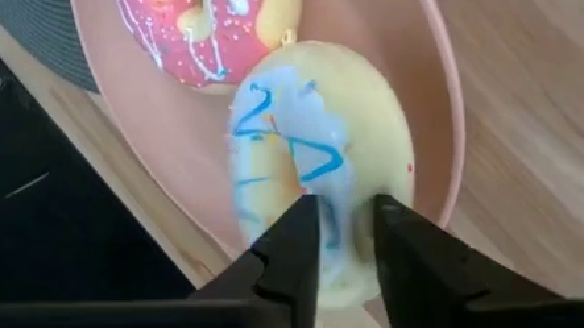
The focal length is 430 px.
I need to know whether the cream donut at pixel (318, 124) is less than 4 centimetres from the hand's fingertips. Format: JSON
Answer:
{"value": true}
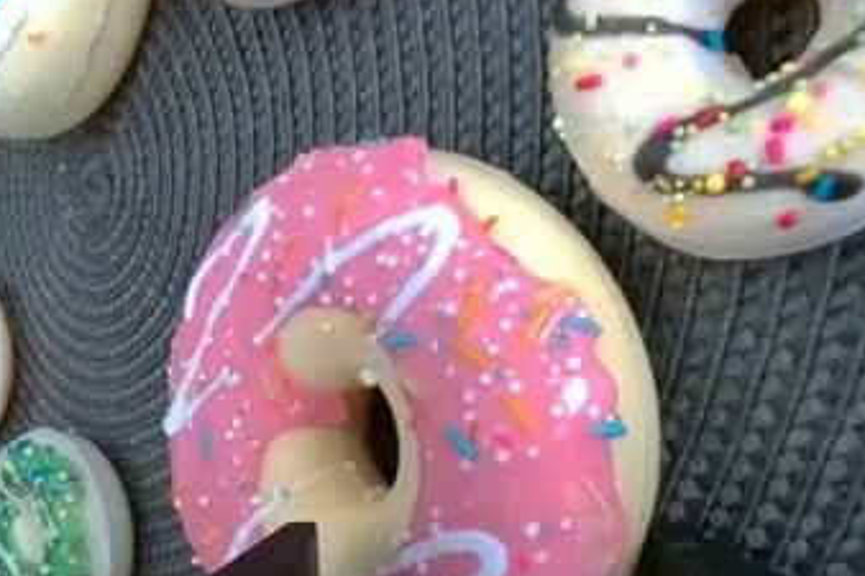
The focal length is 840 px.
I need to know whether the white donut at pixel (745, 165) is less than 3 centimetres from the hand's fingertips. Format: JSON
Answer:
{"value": false}
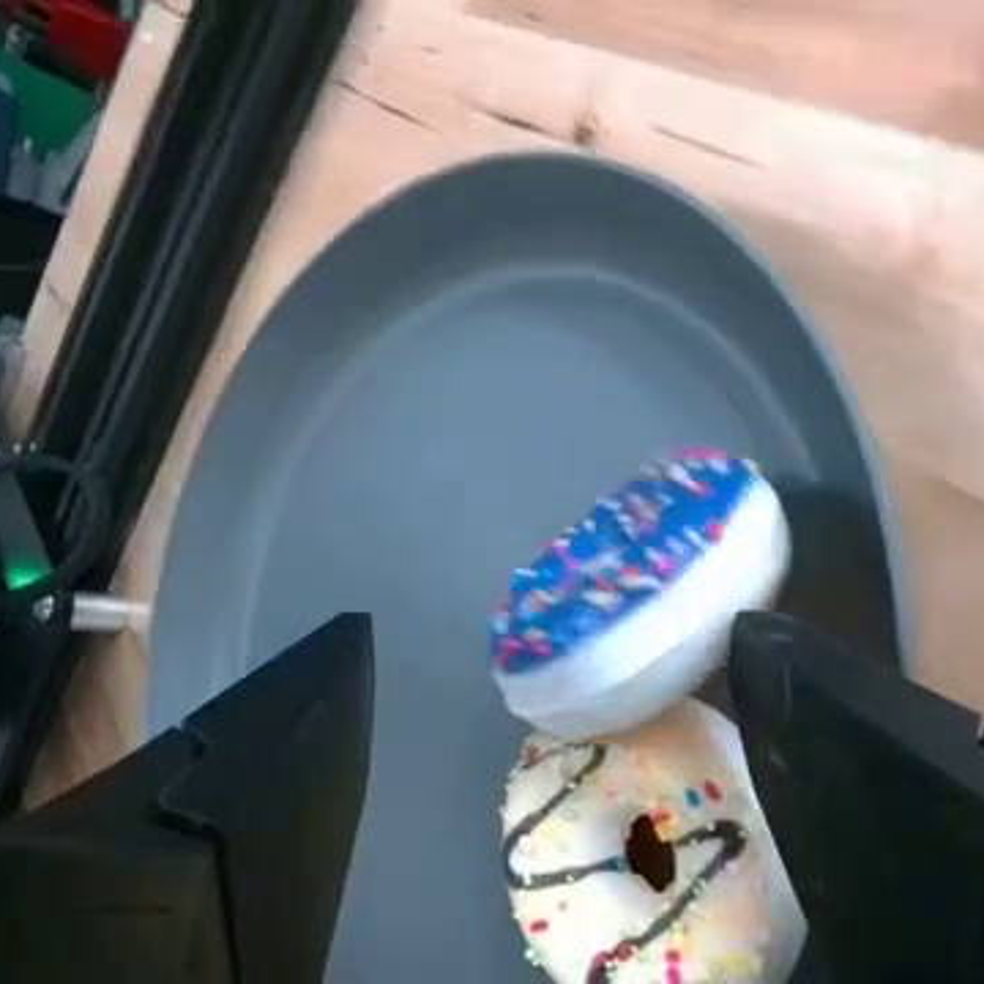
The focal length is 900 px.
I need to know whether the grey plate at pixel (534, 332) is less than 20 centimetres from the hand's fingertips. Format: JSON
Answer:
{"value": true}
